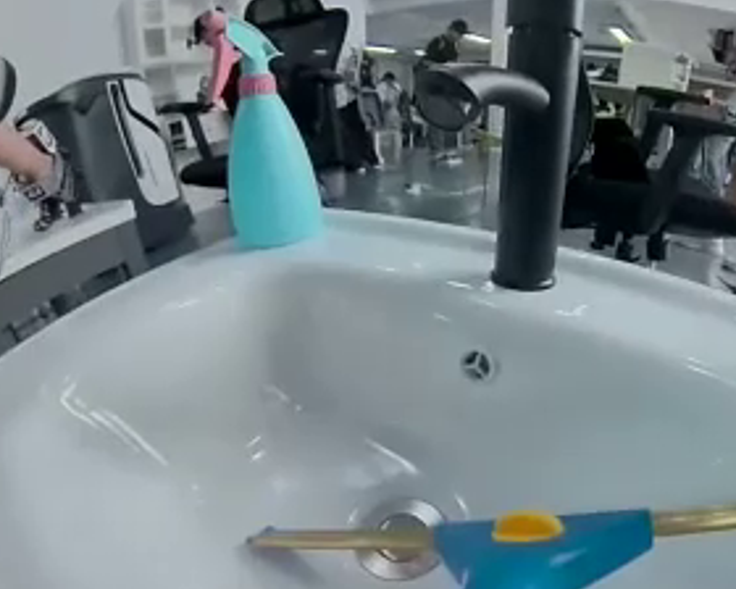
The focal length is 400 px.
Give the depth of the black tap located at (537, 93) relative to the camera. I need it in inches.
Looks like 8in.

The surface at (550, 124) or the teal spray bottle located at (266, 145): which one is nearer the camera?
The surface at (550, 124) is closer to the camera.

depth of the surface at (521, 95)
I need it in inches.
About 7in from the camera.

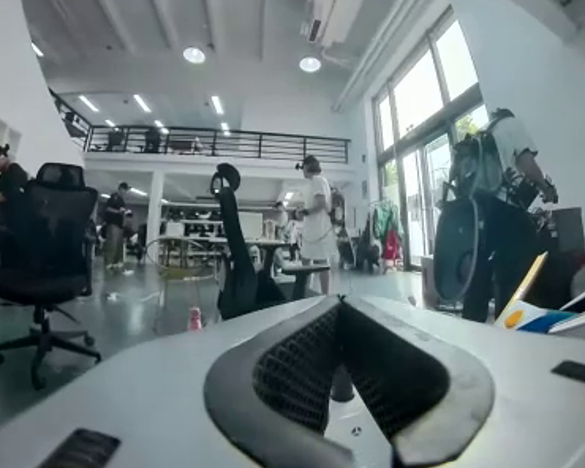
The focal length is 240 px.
Give the depth of the railed mezzanine located at (196, 143) relative to the camera. I need it in inches.
Looks like 258in.

The surface at (416, 97) or the surface at (377, 143): which one is nearer the camera?
The surface at (416, 97) is closer to the camera.

depth of the surface at (354, 40)
I need it in inches.
About 182in from the camera.

